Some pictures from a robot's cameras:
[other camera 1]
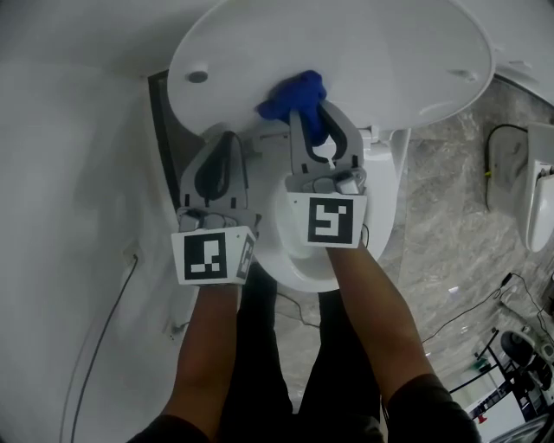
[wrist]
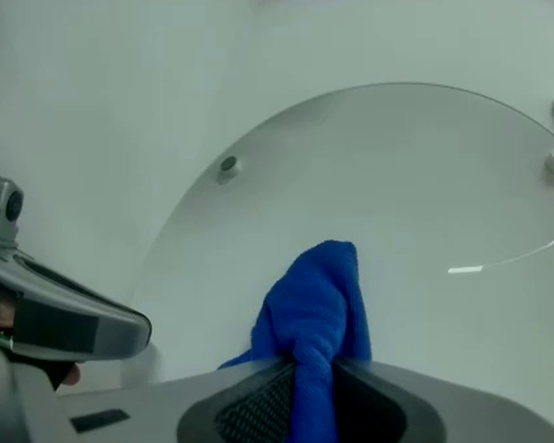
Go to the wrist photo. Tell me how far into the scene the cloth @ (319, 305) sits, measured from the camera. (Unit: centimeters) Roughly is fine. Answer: 10cm.
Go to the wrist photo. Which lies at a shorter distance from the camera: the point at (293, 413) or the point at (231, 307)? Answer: The point at (293, 413).
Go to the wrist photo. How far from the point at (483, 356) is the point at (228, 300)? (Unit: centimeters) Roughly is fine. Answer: 18cm.
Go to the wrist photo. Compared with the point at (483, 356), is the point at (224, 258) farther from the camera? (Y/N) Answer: Y.
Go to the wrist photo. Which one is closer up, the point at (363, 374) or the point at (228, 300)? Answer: The point at (363, 374).
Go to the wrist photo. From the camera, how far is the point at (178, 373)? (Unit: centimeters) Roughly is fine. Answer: 12cm.
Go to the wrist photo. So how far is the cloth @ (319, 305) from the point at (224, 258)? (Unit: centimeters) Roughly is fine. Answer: 9cm.
